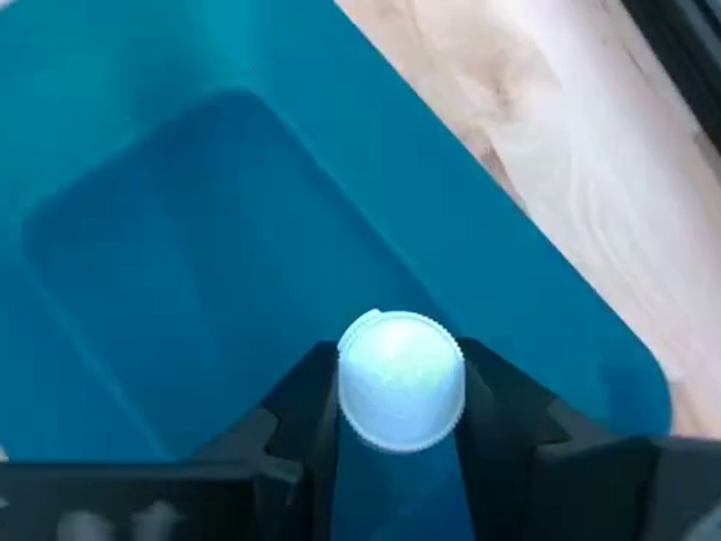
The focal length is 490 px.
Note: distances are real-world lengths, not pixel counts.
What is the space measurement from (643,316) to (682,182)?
0.232 feet

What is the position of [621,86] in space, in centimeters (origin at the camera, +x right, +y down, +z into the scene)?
(12.6, -9.0, 24.4)

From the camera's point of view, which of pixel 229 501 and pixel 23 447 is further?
pixel 23 447

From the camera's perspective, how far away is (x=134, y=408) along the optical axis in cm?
16.1

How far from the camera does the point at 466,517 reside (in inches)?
6.81

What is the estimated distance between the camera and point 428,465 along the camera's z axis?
17.3 cm

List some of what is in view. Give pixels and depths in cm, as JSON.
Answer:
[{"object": "white-capped medicine bottle", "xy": [400, 380], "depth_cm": 9.0}]

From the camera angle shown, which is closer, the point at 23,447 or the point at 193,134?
the point at 23,447

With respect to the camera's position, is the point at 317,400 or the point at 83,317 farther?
the point at 83,317

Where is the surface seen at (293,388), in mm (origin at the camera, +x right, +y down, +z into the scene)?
(-11, 19, 79)

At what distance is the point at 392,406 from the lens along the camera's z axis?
0.090 m

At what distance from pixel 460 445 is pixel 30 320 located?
15.0cm

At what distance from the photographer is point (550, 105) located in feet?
0.766

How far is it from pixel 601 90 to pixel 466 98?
7.1cm

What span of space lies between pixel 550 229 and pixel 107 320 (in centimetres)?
18.4

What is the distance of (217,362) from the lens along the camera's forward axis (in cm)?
17.1

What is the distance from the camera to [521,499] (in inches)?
2.58

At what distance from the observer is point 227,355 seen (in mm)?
172
